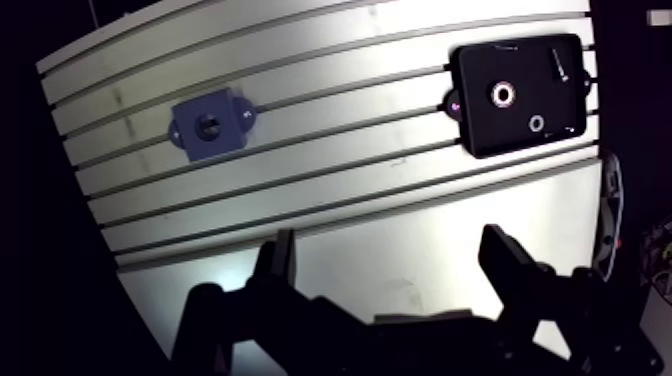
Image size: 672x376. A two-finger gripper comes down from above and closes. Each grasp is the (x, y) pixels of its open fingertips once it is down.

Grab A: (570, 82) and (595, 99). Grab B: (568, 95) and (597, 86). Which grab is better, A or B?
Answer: B

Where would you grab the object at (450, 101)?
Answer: [[523, 161], [535, 121]]

